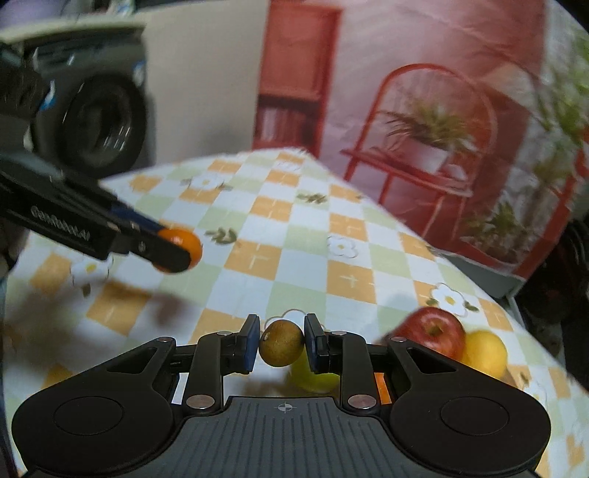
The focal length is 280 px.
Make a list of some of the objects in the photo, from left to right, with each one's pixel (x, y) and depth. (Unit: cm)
green apple: [300, 374]; 17.9 cm
potted green plant: [425, 136]; 66.5 cm
red wooden chair: [426, 83]; 56.6 cm
red apple: [437, 329]; 17.6 cm
yellow lemon: [484, 352]; 16.8 cm
potted green plant: [489, 239]; 79.4 cm

